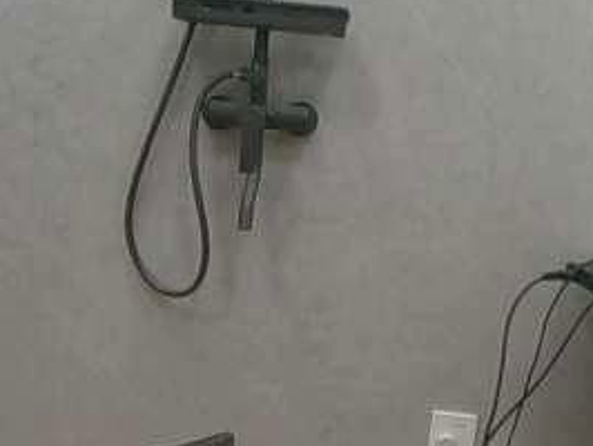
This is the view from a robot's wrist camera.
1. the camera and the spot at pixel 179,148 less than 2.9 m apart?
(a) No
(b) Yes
b
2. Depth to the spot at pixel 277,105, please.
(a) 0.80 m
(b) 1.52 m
b
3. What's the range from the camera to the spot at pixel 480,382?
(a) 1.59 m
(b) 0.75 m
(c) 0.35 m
a
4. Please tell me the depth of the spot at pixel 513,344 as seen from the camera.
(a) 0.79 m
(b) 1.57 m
b
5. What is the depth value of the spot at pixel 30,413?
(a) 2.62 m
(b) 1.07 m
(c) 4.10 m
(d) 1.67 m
d
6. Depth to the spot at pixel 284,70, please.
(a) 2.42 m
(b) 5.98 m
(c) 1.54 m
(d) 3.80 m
c
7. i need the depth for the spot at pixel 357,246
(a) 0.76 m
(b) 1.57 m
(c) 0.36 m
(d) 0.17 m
b
